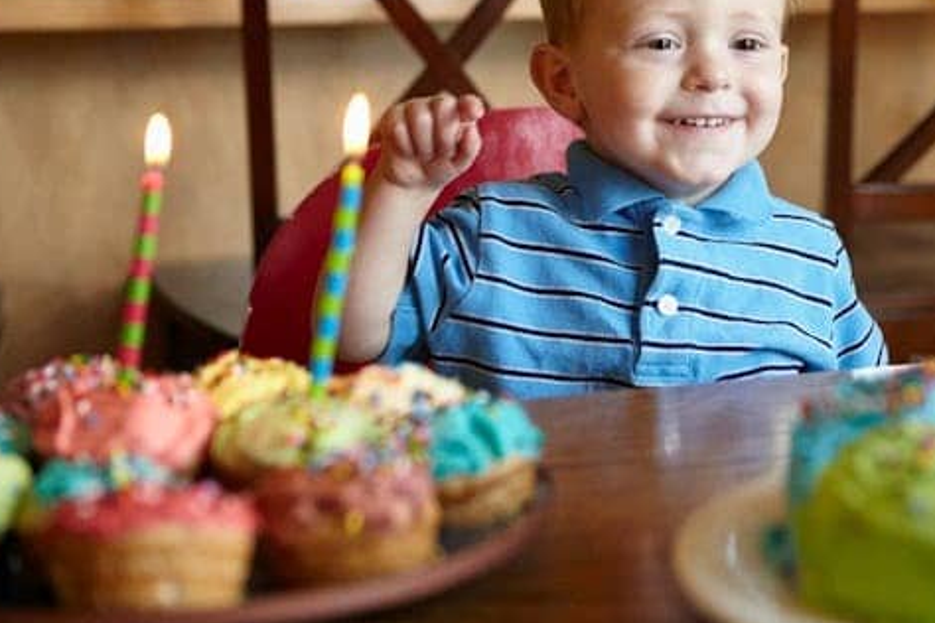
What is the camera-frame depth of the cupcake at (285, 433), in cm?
114.0
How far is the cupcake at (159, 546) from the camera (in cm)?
106.3
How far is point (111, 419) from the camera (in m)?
1.160
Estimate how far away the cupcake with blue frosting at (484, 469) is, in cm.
114.1
